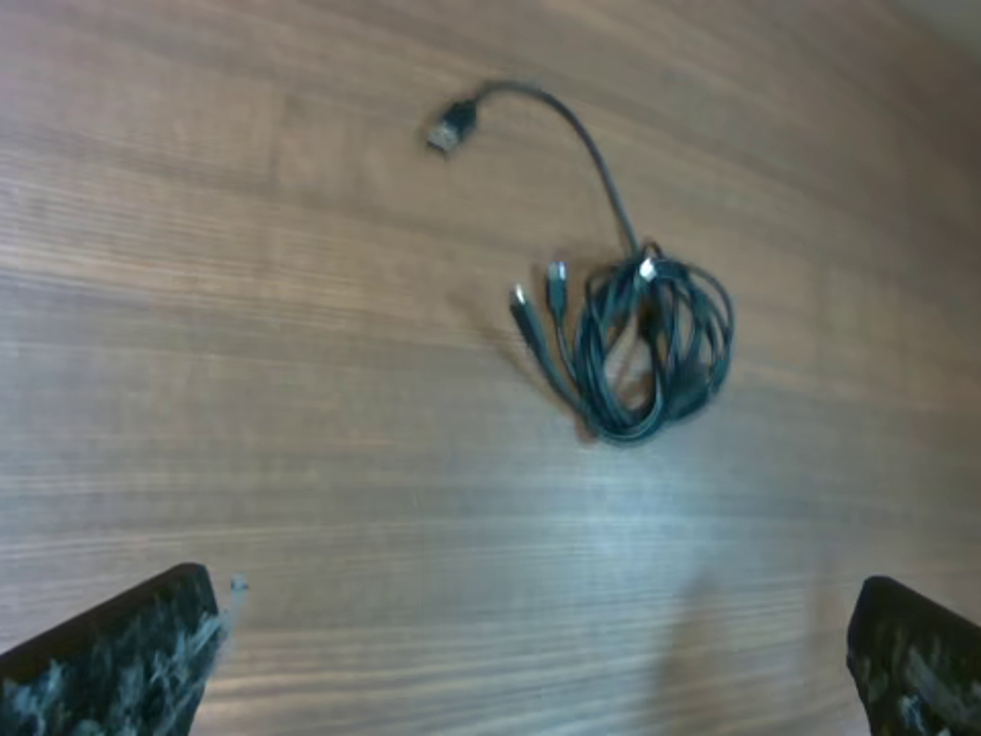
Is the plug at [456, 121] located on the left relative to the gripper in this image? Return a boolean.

True

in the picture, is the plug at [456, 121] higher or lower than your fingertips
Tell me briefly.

In the picture, the plug at [456, 121] appears higher than the fingertips.

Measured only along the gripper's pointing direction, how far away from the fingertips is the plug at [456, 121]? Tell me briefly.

The plug at [456, 121]: 27.3 cm.

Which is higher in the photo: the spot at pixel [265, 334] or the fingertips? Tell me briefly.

In the photo, the spot at pixel [265, 334] appears higher than the fingertips.

